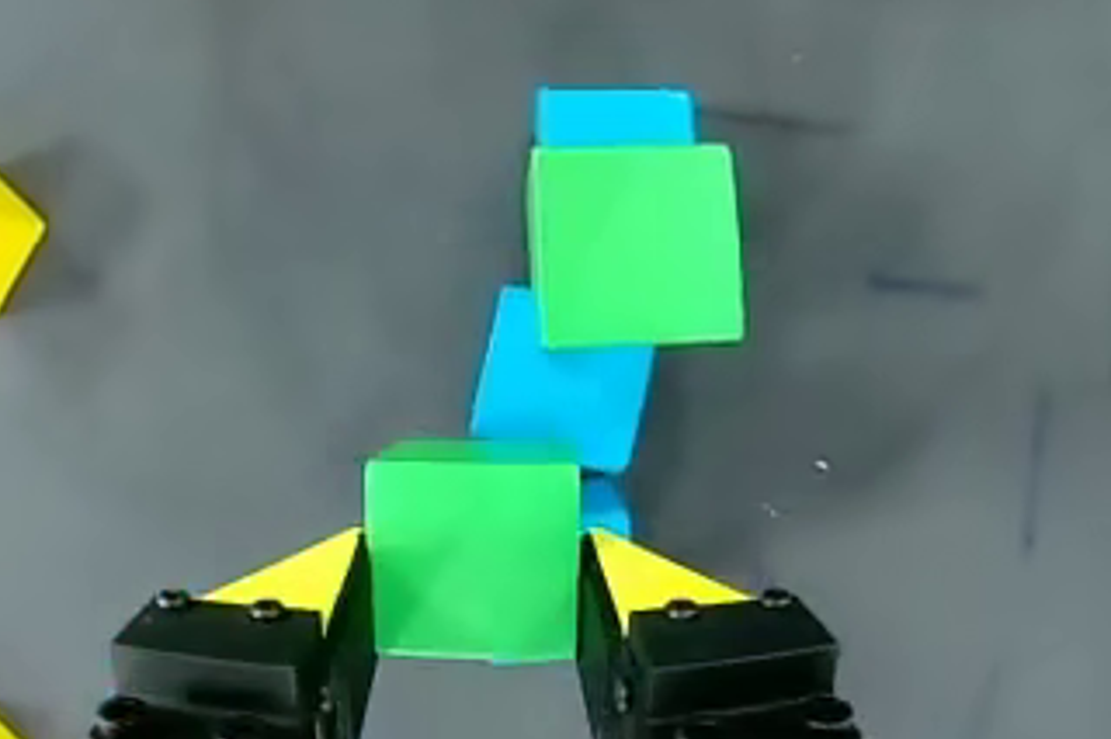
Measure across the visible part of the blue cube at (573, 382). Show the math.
Physical size ≈ 3.1 cm
Opposite edges: (485, 357), (645, 404)
Size in pixels = √((645 - 485)² + (404 - 357)²) = 167 px
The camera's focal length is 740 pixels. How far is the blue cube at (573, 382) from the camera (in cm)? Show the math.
Depth = focal length × physical size / size in pixels = 740 × 3.1 / 167 = 13.7 cm
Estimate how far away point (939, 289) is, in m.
0.162
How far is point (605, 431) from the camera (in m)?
0.131
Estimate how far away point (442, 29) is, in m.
0.169
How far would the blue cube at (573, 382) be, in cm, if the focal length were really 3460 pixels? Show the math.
Depth = focal length × physical size / size in pixels = 3460 × 3.1 / 167 = 64.2 cm
